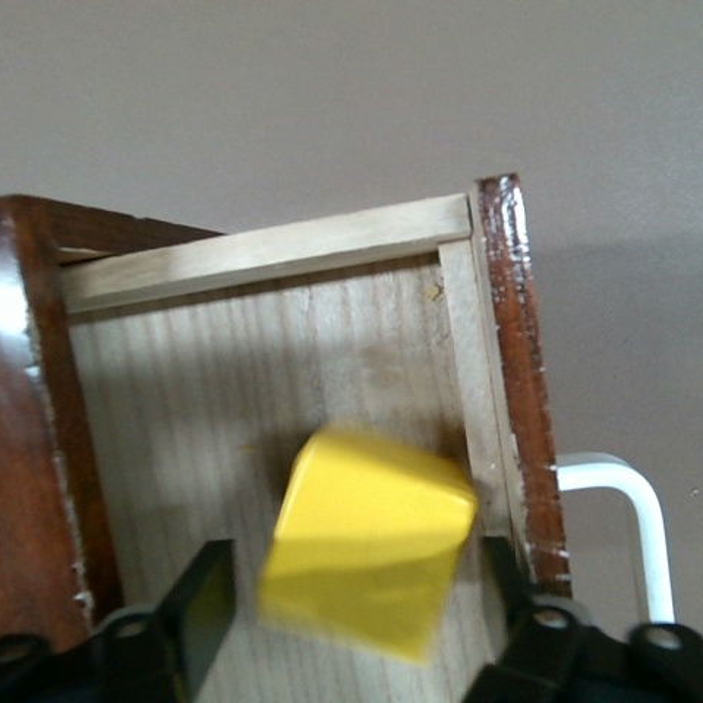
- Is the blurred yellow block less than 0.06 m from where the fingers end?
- Yes
